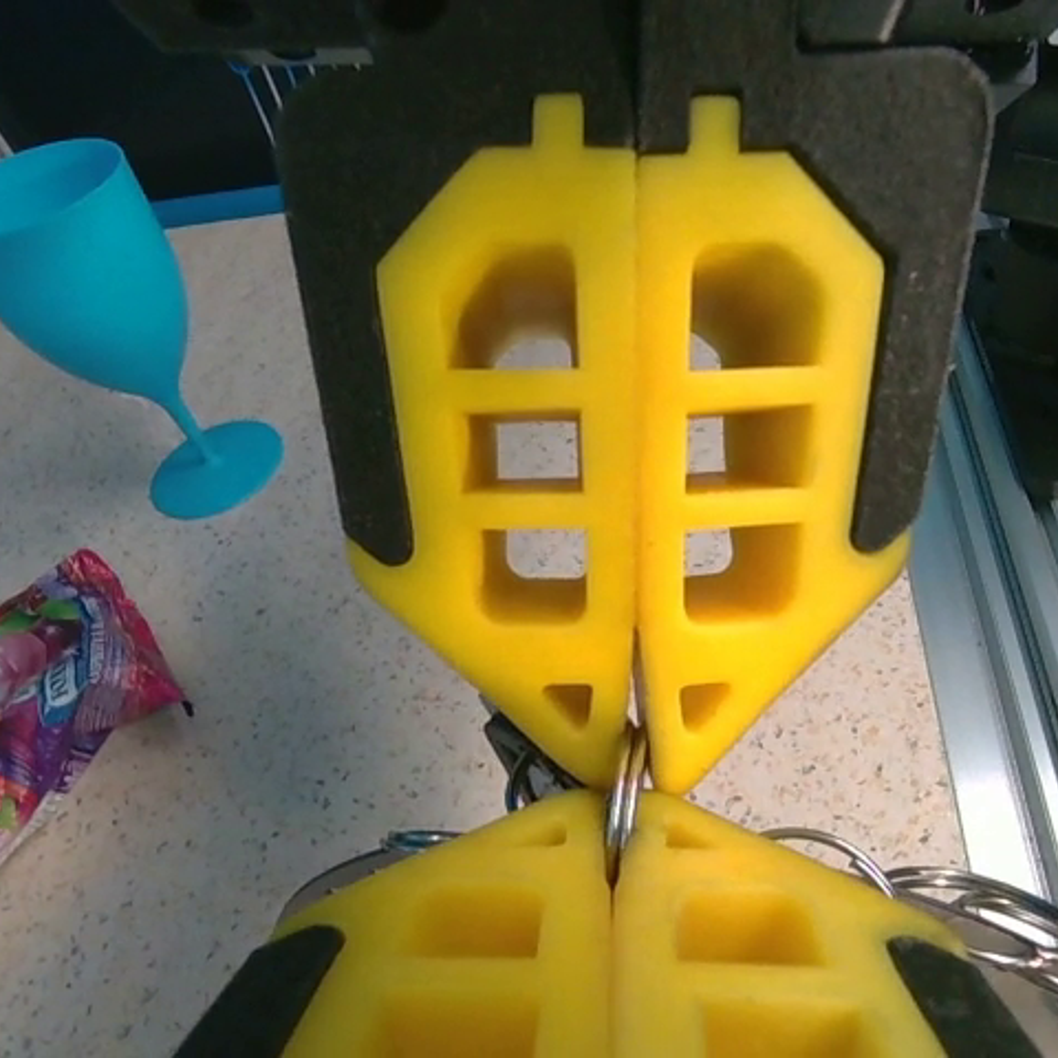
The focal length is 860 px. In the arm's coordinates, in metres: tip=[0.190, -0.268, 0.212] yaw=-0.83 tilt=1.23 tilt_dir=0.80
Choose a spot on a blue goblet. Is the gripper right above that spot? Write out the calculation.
Blue goblet: at (51, 232)
Where the gripper would land: (613, 843)
Offset right in the picture ≈ -0.225 m
Offset up in the picture ≈ 0.264 m
Picture right, in the arm's axes = (cos(yaw), sin(yaw)) = (cos(-0.83), sin(-0.83)) = (0.675, -0.738)
Picture up, in the arm's axes = (-sin(yaw), cos(yaw)) = (0.738, 0.675)
Move = offset right × picture right + offset up × picture up = -0.225 × (0.675, -0.738) + 0.264 × (0.738, 0.675) = (0.043, 0.344) m
Goal = tip + move = (0.190, -0.268) + (0.043, 0.344) = (0.233, 0.076) m
Distance to move = √(0.043² + 0.344²) = 0.347 m
Lined up (within 0.02 m)? 0.347 ≥ 0.02, so no
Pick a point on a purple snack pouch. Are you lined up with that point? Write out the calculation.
Purple snack pouch: at (12, 710)
Where the gripper would land: (613, 843)
Offset right in the picture ≈ -0.257 m
Offset up in the picture ≈ 0.128 m
Picture right, in the arm's axes = (cos(yaw), sin(yaw)) = (cos(-0.83), sin(-0.83)) = (0.675, -0.738)
Picture up, in the arm's axes = (-sin(yaw), cos(yaw)) = (0.738, 0.675)
Move = offset right × picture right + offset up × picture up = -0.257 × (0.675, -0.738) + 0.128 × (0.738, 0.675) = (-0.079, 0.276) m
Goal = tip + move = (0.190, -0.268) + (-0.079, 0.276) = (0.111, 0.008) m
Distance to move = √((-0.079)² + 0.276²) = 0.287 m
Lined up (within 0.02 m)? 0.287 ≥ 0.02, so no
